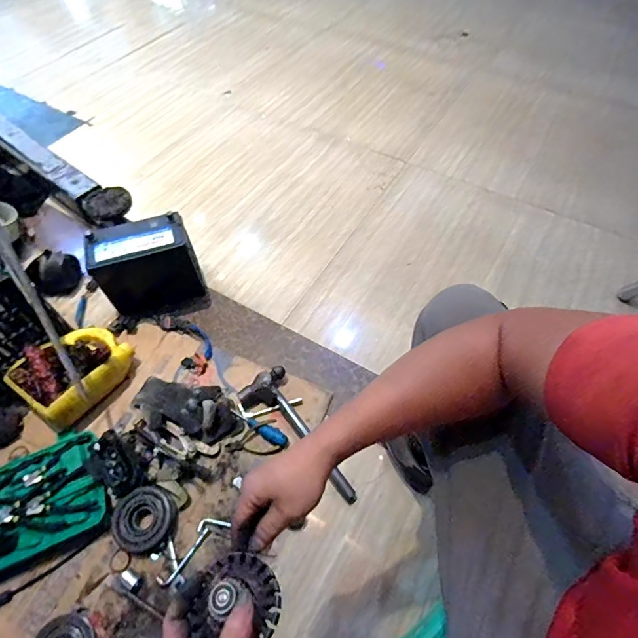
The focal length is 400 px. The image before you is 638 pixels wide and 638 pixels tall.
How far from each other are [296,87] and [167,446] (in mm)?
1441

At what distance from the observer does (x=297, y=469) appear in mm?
396

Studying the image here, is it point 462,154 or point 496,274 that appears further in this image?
point 462,154

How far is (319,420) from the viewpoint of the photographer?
929mm

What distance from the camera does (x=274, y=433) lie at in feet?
2.869

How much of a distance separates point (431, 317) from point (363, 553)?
0.517 metres

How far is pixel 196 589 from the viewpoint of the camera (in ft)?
1.216

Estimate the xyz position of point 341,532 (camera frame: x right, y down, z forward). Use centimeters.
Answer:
(4.5, 42.2, 80.0)

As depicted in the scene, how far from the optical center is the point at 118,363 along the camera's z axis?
949mm

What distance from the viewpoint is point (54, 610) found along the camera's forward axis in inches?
28.84

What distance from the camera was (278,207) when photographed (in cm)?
132.7

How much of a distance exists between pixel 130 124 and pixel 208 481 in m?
1.548

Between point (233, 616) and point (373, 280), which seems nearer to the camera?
point (233, 616)

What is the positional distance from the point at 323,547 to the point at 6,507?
0.633m

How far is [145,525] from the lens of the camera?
30.99 inches

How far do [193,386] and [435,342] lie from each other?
0.697 metres

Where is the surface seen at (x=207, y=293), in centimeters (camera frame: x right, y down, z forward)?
(-31.8, -7.2, 115.2)

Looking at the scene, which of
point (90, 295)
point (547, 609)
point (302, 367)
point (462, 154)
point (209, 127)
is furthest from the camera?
point (209, 127)

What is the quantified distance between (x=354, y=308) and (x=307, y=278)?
0.158m

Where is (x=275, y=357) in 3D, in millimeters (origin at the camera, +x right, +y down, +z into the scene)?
(-110, 99, 1023)

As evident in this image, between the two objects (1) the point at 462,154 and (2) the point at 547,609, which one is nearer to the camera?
(2) the point at 547,609

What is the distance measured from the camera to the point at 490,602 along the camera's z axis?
1.392 ft

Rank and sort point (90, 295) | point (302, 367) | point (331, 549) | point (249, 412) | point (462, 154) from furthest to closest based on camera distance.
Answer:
point (462, 154), point (90, 295), point (302, 367), point (249, 412), point (331, 549)
